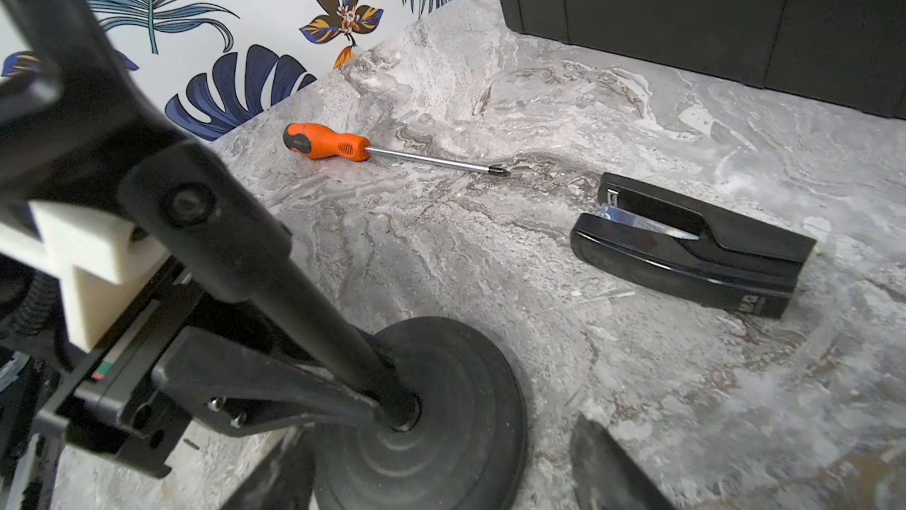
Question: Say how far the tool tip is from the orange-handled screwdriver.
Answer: 364 mm

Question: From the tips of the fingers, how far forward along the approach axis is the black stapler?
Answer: 100 mm

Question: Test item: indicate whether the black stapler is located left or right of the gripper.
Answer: right

